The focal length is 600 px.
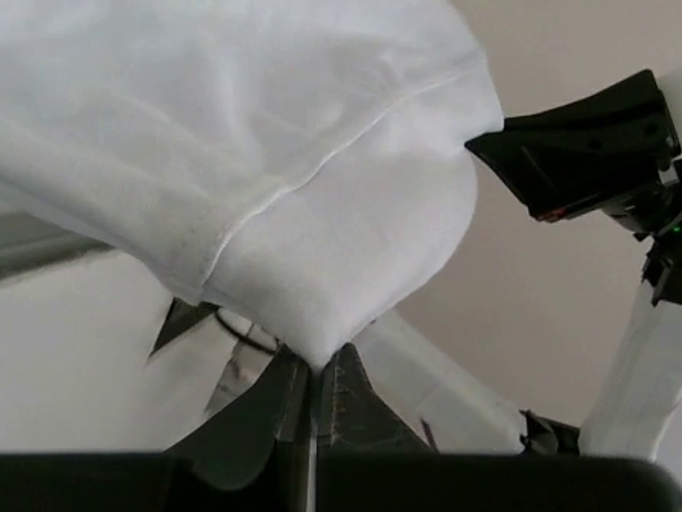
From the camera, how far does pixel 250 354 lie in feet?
3.147

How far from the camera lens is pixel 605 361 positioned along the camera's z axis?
0.853m

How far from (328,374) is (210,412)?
86.4 cm

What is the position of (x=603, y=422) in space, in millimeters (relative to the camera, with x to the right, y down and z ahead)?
(236, 150, 526)

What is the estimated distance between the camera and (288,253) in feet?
0.481

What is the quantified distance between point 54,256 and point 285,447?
0.848 feet

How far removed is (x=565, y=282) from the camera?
846mm

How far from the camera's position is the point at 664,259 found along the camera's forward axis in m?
0.454

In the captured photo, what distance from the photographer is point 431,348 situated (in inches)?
22.20

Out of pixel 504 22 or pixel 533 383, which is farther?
pixel 533 383

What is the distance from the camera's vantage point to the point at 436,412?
0.560 m

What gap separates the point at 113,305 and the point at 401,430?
336 millimetres

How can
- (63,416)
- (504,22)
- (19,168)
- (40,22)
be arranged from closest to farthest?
(19,168) → (40,22) → (63,416) → (504,22)

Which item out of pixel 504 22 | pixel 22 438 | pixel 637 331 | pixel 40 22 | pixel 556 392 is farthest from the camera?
pixel 556 392

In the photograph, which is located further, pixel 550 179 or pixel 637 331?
pixel 637 331

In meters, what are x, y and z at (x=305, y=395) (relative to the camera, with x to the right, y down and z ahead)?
(-0.006, 0.025, 0.106)

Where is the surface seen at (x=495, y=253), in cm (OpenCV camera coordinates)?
(22.1, -0.3, 85.4)

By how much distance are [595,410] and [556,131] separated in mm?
286

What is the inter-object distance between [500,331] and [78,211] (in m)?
0.800

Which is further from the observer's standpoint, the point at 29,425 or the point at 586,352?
the point at 586,352

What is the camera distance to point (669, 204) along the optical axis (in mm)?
439

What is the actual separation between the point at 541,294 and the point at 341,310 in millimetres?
771

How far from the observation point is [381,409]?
0.096 metres
